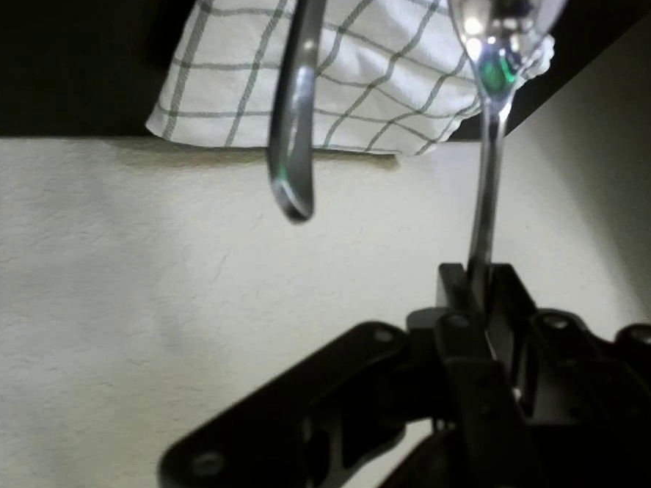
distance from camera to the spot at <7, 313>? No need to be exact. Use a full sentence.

The distance between the lens and the spot at <7, 313> is 313 millimetres.

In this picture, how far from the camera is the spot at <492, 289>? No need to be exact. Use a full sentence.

From the look of it, the spot at <492, 289> is 153 millimetres from the camera.

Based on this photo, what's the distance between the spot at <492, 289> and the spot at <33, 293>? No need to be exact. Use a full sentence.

The spot at <492, 289> and the spot at <33, 293> are 272 millimetres apart.

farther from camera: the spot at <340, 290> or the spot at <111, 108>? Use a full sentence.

Between the spot at <340, 290> and the spot at <111, 108>, the one lying at greater depth is the spot at <340, 290>.

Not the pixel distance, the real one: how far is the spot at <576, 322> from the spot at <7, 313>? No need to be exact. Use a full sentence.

The spot at <7, 313> lies at a distance from the spot at <576, 322> of about 301 millimetres.

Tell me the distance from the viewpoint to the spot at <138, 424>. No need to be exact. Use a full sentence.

The distance between the lens and the spot at <138, 424> is 314 millimetres.

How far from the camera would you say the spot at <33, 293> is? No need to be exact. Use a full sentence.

In this image, the depth of the spot at <33, 293> is roughly 322 millimetres.

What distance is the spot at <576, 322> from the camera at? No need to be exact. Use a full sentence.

The distance between the lens and the spot at <576, 322> is 125 millimetres.

